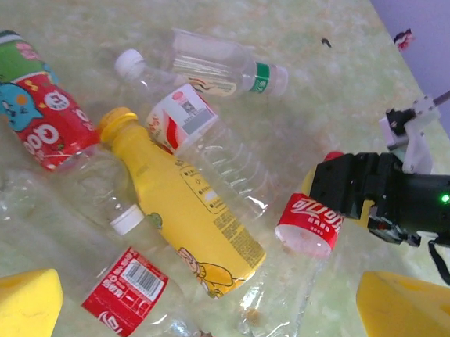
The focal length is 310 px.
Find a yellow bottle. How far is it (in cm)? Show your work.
Pixel: (181, 209)
Edges: (109, 112), (244, 281)
Size in pixels = sqrt((244 - 109)**2 + (281 - 112)**2) = 216 px
Actual size ~ 20.5 cm
Distance from the camera = focal length * actual size / size in pixels = 310 * 20.5 / 216 = 29.4 cm
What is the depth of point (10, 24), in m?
0.342
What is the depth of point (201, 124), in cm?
31.6
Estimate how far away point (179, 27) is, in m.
0.426
